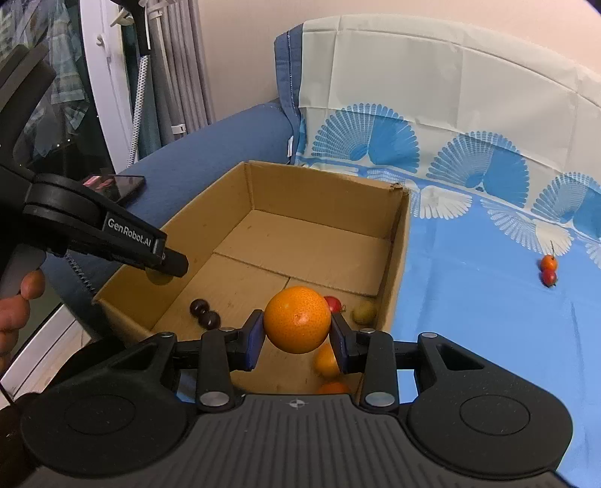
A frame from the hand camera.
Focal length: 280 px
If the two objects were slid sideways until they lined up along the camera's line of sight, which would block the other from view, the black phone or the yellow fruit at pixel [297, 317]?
The yellow fruit.

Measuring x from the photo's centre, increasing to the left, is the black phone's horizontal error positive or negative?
Positive.

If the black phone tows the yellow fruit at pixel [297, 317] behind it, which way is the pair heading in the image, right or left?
Left.

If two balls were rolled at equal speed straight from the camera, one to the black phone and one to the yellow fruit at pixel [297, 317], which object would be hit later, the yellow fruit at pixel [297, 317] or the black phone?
The black phone.

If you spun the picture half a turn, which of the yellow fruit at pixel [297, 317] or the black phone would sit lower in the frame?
The black phone.

